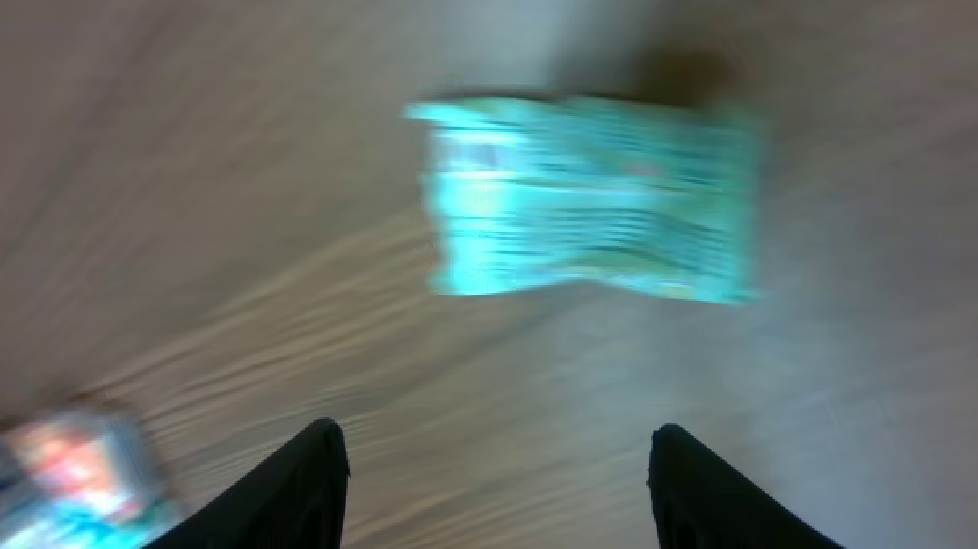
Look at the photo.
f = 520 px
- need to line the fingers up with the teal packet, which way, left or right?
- Right
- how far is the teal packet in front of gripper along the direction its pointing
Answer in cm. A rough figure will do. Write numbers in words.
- Eleven centimetres
